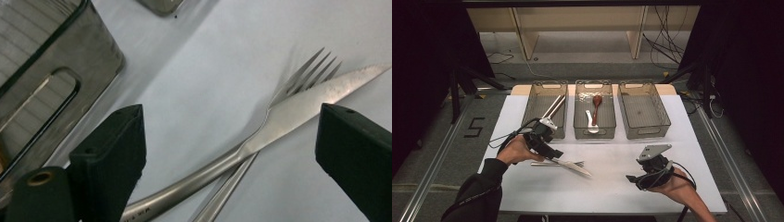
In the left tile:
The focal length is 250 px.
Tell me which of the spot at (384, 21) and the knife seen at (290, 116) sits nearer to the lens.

knife seen at (290, 116)

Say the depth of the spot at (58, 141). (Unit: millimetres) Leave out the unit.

169

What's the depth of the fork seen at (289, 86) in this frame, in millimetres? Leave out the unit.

185

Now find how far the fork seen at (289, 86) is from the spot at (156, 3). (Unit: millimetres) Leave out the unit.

115

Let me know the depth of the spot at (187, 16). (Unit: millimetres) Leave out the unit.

195

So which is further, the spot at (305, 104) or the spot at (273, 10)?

spot at (273, 10)

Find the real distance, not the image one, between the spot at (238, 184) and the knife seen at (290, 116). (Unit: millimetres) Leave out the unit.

59

